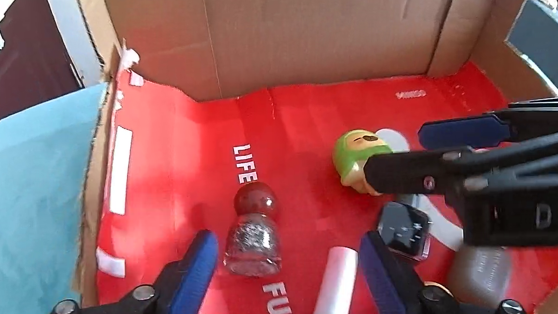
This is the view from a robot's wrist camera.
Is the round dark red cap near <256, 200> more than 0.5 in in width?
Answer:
Yes.
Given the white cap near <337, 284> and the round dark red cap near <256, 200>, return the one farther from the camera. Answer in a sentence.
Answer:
Comparing the white cap near <337, 284> with the round dark red cap near <256, 200>, the object at greater depth is the round dark red cap.
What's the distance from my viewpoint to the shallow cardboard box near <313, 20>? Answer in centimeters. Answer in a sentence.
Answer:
In camera coordinates, the shallow cardboard box near <313, 20> has a depth of 20 cm.
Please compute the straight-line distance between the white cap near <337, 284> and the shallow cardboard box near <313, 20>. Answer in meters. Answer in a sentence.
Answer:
In the real scene, the white cap near <337, 284> and the shallow cardboard box near <313, 20> are separated by 0.18 m, point to point.
